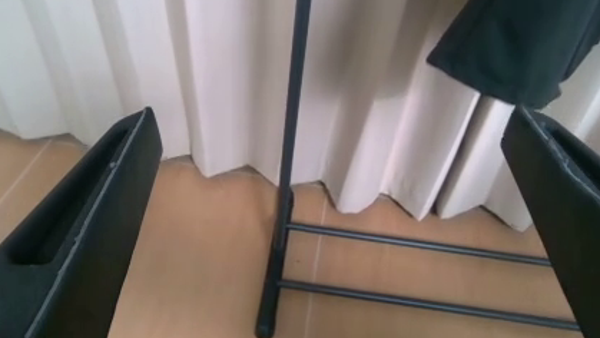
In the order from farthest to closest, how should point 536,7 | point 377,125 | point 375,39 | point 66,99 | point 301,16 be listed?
1. point 66,99
2. point 377,125
3. point 375,39
4. point 301,16
5. point 536,7

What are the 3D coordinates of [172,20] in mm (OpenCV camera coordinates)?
(-273, -318, 987)

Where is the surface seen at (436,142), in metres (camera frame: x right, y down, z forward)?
(0.313, -0.062, 1.073)

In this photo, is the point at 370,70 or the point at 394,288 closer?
the point at 370,70

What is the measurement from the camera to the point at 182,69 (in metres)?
1.064

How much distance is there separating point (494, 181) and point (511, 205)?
7.5cm

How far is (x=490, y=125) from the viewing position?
0.995m

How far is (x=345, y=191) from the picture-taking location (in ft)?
3.897

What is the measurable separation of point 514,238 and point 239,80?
826mm

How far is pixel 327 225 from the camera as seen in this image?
4.062ft

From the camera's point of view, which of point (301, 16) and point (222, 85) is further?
point (222, 85)

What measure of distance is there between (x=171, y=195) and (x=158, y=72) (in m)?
0.349

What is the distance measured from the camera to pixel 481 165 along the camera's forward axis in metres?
1.099

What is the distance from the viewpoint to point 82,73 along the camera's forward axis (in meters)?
1.142

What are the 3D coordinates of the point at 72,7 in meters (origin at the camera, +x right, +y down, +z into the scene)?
(-0.501, -0.355, 1.008)

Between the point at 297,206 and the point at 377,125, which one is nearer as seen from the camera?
the point at 377,125

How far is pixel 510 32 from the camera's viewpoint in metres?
0.456

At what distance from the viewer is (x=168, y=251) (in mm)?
1148

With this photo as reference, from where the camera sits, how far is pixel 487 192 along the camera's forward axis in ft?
4.042

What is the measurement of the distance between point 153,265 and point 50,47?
572 millimetres

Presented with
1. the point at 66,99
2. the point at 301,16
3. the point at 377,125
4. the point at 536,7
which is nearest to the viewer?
the point at 536,7

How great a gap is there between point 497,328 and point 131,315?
81.1cm

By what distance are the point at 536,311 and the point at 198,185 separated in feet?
2.968
